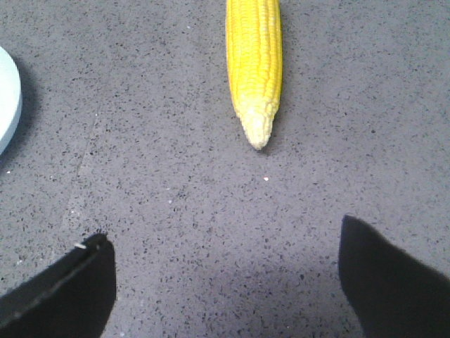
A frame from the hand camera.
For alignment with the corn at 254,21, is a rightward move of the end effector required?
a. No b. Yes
b
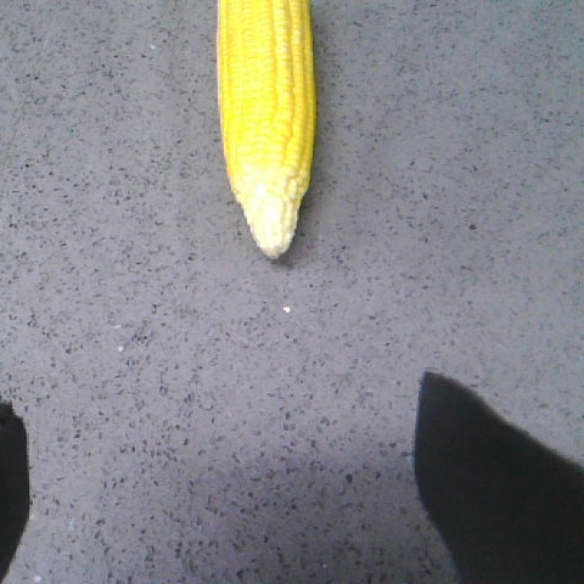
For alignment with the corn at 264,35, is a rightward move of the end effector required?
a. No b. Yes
b
